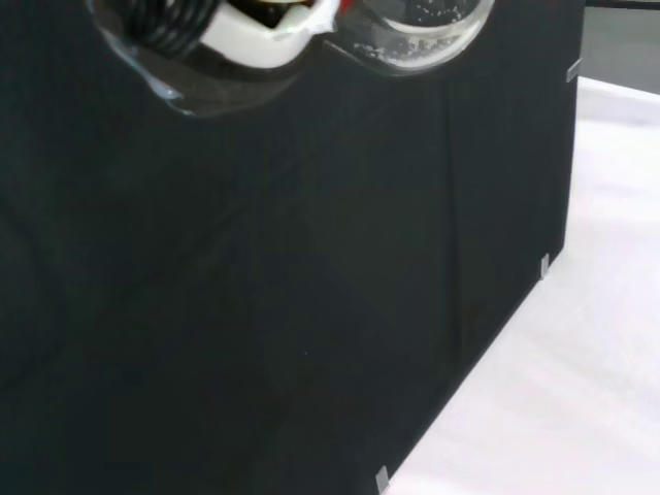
From where the camera sits, does pixel (x=32, y=456) lie nearer than pixel (x=380, y=263)?
=> yes
What depth would a depth sensor at the camera report for pixel (x=254, y=205)? Use millimetres. Just the number.
=> 459
Now determine: pixel (x=461, y=389) or pixel (x=324, y=441), which is farther from the camera?
=> pixel (x=461, y=389)
Which object, pixel (x=457, y=459) or pixel (x=400, y=310), has more distance to the camera?
=> pixel (x=457, y=459)
Please give distance of pixel (x=324, y=441) from pixel (x=457, y=459). Use millimetres. Just the number.
=> 245
